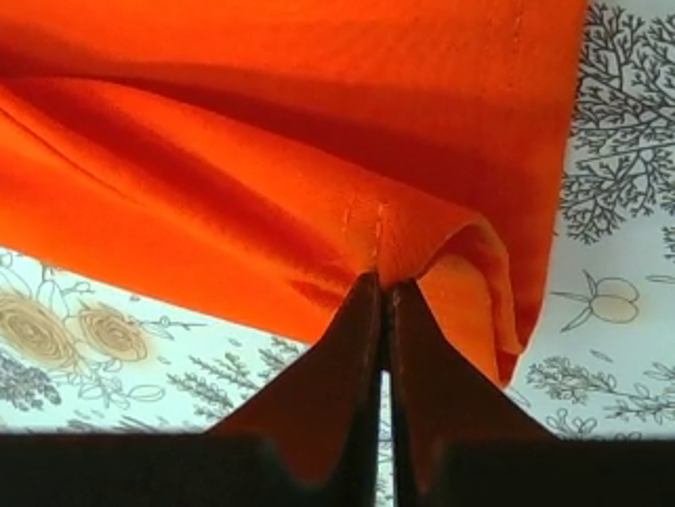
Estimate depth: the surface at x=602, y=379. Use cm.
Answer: Depth: 21.4 cm.
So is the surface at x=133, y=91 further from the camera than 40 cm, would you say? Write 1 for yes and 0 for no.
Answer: 0
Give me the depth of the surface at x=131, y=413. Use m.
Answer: Estimated at 0.329 m.
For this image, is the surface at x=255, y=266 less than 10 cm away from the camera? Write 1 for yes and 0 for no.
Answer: 0
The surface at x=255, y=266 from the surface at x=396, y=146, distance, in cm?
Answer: My estimate is 5.2 cm.
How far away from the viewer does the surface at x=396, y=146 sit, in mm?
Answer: About 182 mm from the camera.
